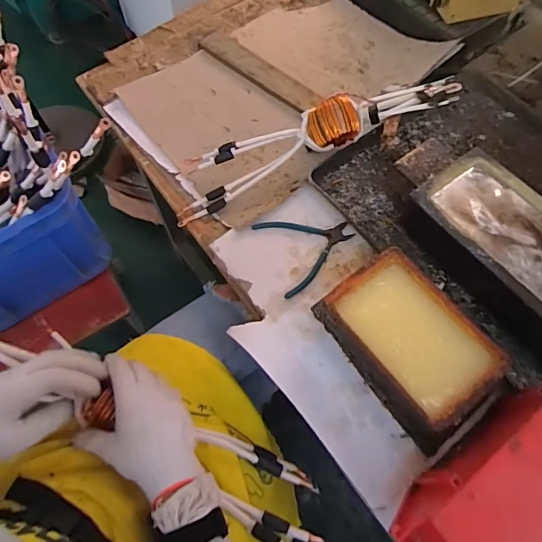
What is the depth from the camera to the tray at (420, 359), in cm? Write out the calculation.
Edge pixels: (352, 273), (469, 415)
True size across the line of sight ≈ 23.1 cm
Size in the image = √((469 - 352)² + (415 - 273)²) = 184 px
Focal length ≈ 430 px
Distance = focal length × true size / size in the image = 430 × 23.1 / 184 = 54.0 cm
